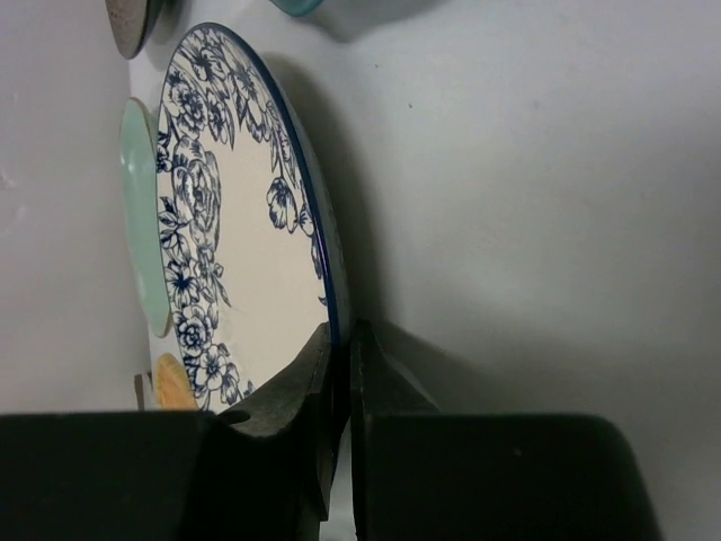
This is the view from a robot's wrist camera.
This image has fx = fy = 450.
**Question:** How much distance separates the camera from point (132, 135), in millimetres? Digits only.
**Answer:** 393

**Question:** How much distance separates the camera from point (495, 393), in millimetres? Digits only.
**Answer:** 108

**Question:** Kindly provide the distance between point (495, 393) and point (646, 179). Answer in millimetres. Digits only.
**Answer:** 58

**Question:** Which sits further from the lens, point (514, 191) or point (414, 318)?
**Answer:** point (414, 318)

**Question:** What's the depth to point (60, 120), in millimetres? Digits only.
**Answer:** 469

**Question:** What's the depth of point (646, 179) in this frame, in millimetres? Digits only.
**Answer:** 75

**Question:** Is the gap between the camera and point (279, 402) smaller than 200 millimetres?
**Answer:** yes

